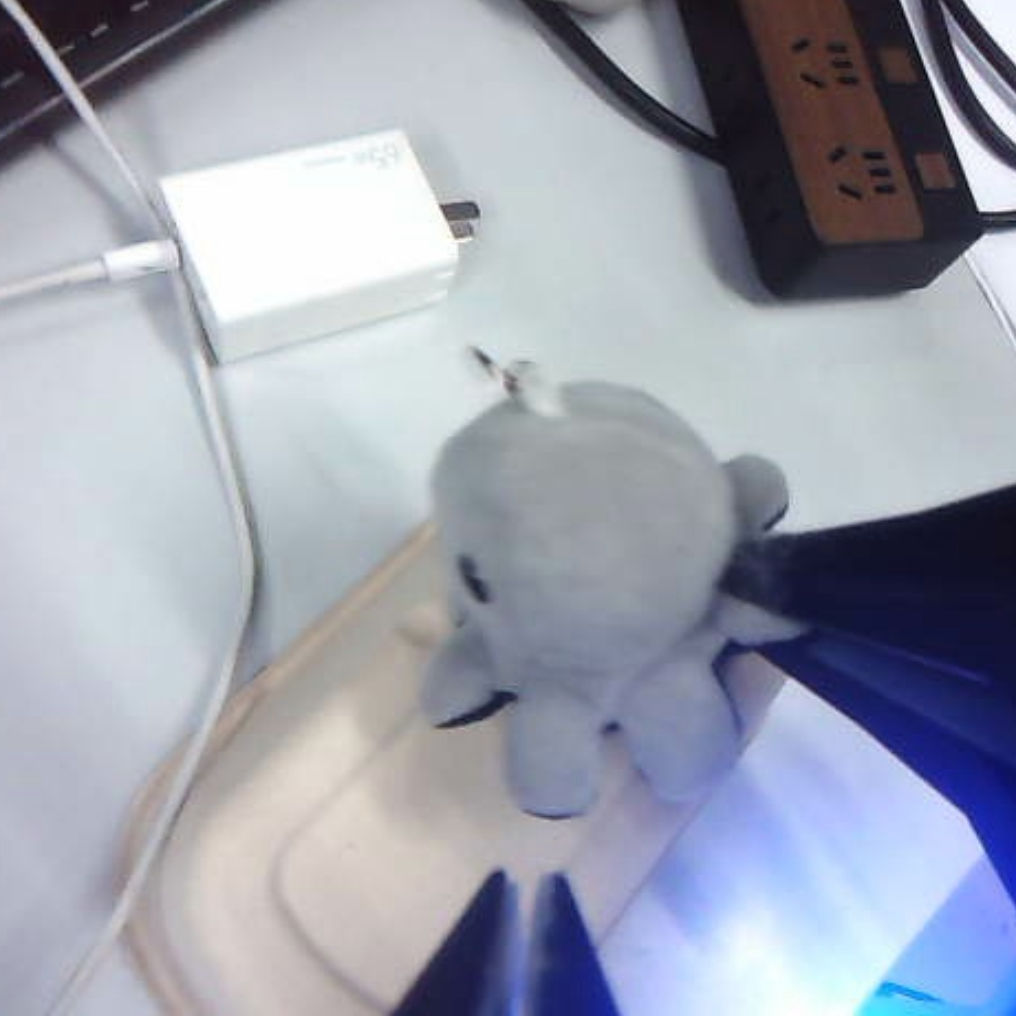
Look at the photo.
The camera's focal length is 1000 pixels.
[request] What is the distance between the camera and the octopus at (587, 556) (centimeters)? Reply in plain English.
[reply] Depth: 17.4 cm.
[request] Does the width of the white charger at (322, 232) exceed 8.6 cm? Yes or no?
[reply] no
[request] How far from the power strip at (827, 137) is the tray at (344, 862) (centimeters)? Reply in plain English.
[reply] ~25.9 cm
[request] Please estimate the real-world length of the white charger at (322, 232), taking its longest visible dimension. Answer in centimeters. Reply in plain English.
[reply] Maybe 6.8 cm.
